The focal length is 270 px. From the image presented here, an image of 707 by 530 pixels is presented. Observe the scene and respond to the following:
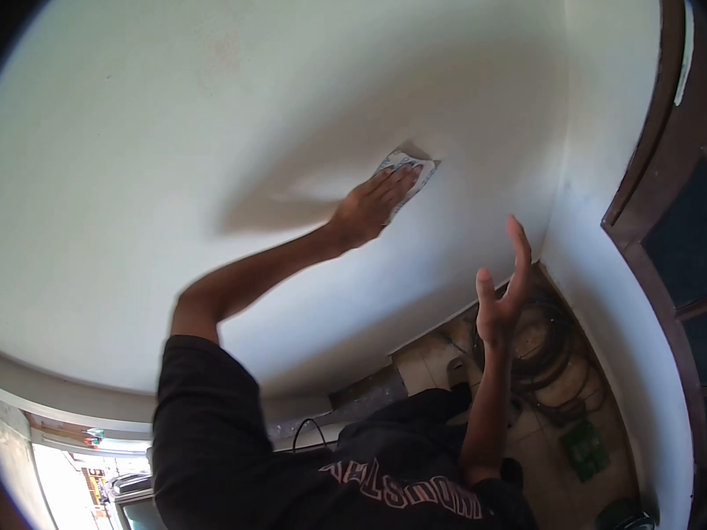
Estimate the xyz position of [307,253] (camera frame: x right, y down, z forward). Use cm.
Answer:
(-6.8, -1.7, 40.5)

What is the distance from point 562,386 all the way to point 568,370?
3.44 inches

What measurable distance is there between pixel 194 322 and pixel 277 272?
0.139 metres

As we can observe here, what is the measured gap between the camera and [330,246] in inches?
16.65

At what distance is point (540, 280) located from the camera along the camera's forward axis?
1167mm

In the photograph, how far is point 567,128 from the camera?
0.422 metres

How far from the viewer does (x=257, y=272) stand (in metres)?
0.353

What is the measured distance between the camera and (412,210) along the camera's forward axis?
48.3cm

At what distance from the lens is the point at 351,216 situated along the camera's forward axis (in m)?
0.419

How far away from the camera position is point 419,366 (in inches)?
55.69

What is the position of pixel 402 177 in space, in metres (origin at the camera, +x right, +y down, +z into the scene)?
(0.078, -0.142, 0.417)

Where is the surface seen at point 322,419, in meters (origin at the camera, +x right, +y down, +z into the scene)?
(-0.256, 1.215, 1.895)

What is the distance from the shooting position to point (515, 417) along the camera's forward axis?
1.030 meters

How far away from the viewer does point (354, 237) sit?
0.440 meters
